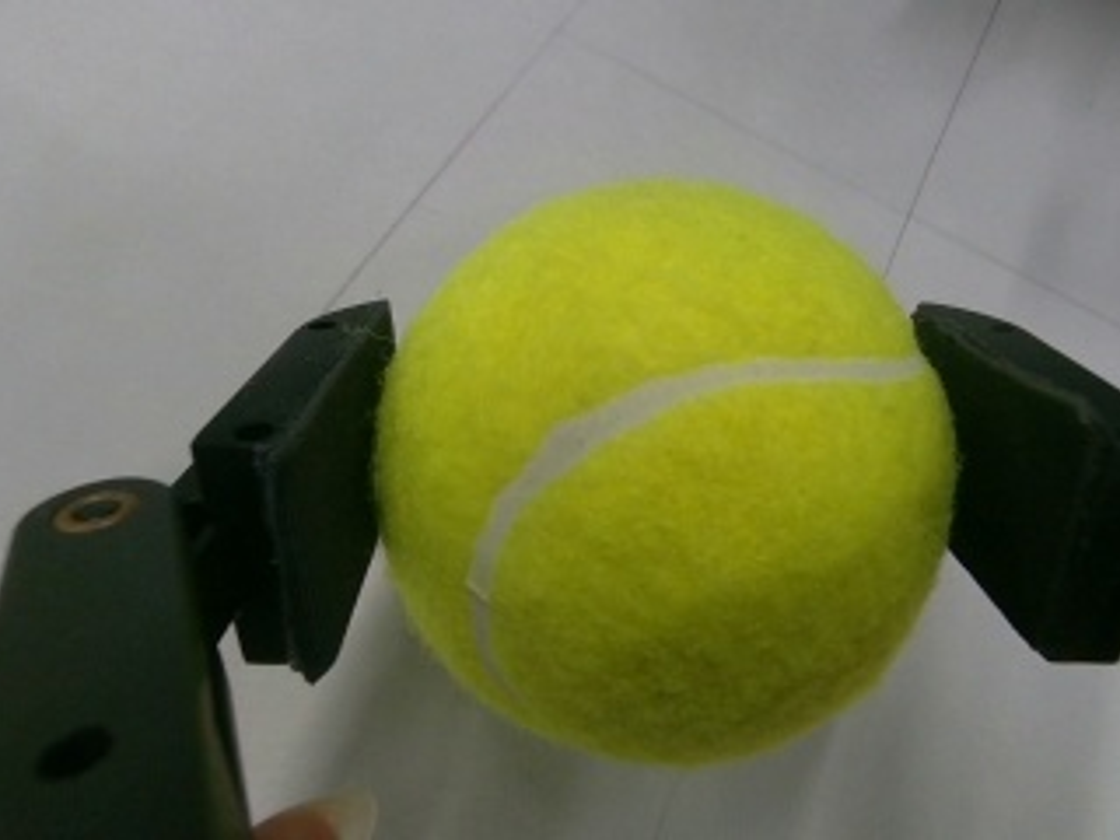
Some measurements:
Side to side, the width of the tennis ball is about 3 inches.
